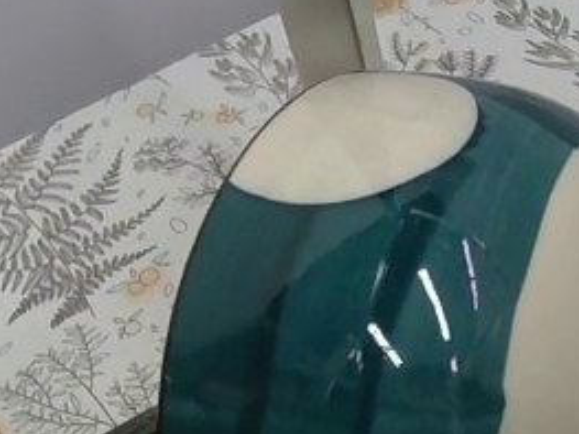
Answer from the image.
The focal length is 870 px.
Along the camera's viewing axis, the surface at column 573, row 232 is 118 millimetres out.
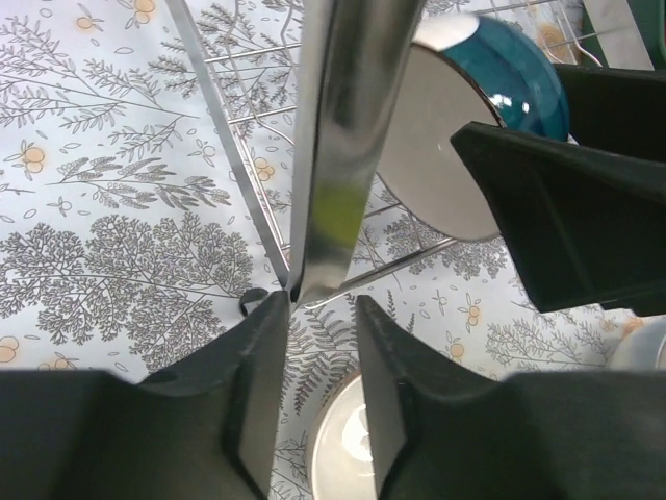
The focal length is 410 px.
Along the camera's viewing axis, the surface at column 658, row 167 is 124 millimetres out.
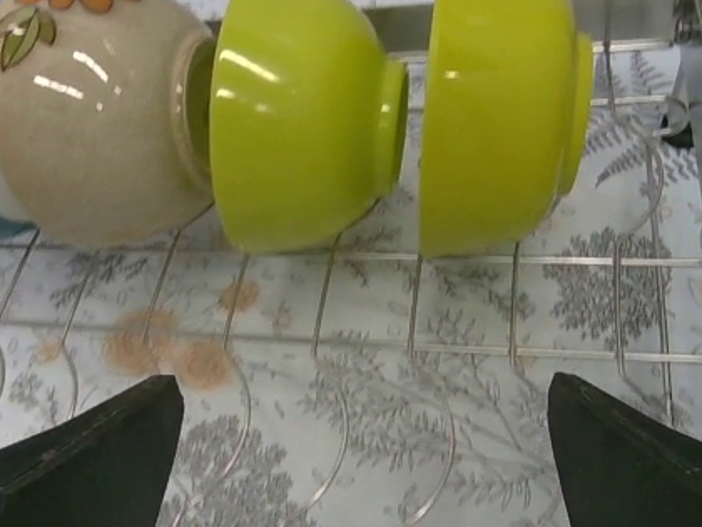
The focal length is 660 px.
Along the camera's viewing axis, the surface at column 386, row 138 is 244 millimetres out.
